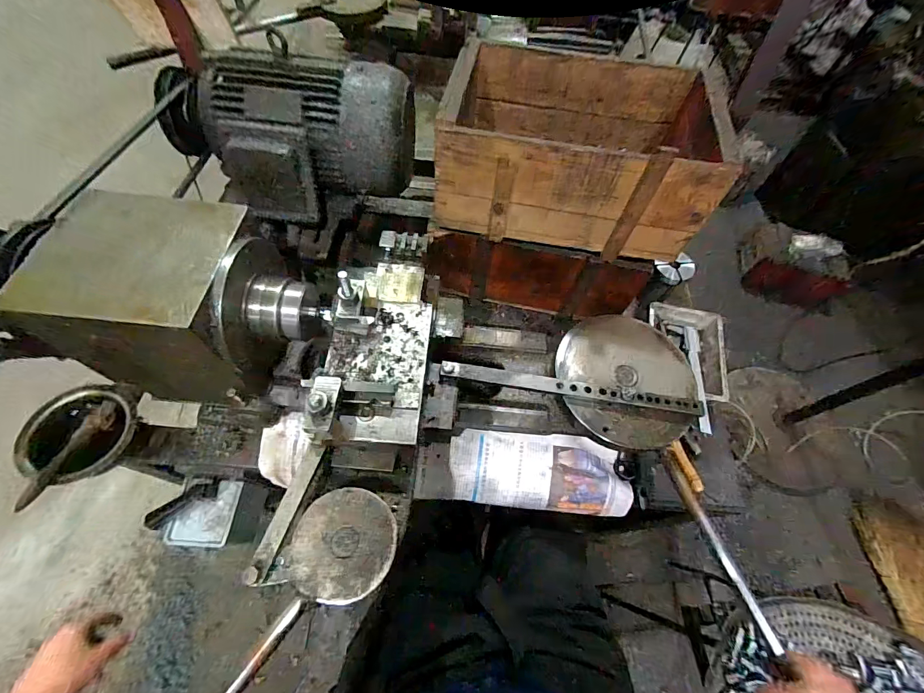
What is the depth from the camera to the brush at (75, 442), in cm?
51.5
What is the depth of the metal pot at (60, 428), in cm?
53.7
